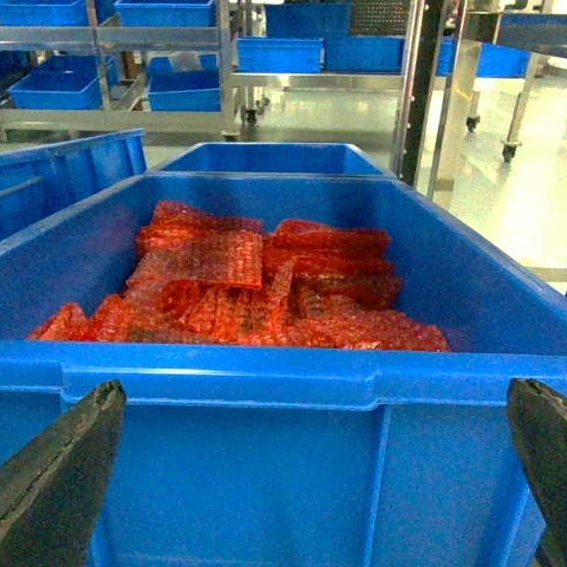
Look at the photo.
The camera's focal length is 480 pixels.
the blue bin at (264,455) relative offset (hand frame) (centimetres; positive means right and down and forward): -1, 10, 7
